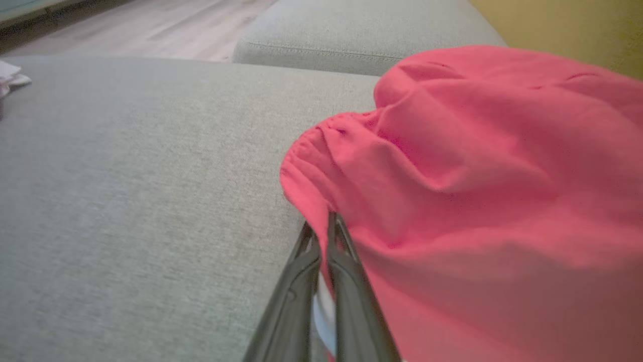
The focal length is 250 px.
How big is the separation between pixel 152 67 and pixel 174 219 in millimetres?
235

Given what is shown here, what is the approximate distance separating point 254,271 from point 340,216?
48 millimetres

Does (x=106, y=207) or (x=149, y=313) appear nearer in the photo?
(x=149, y=313)

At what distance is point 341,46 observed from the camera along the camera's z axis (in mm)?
434

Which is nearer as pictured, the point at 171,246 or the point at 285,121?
the point at 171,246

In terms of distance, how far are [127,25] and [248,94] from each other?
6.797 feet

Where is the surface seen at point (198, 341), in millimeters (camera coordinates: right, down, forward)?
(-49, 56, 98)

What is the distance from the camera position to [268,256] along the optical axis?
119mm

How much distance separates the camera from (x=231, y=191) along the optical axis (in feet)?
0.470

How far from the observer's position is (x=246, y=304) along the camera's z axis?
106 mm

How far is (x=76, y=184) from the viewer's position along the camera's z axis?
14.6cm

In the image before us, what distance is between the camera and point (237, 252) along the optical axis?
119mm

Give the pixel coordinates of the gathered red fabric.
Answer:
(477, 175)

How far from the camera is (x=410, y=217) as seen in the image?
0.102 m

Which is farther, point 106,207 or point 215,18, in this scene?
point 215,18

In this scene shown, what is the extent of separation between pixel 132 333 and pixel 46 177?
0.130 meters

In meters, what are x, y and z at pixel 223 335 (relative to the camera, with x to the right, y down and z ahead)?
(-0.040, 0.054, 0.099)

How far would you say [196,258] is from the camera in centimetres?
11.7
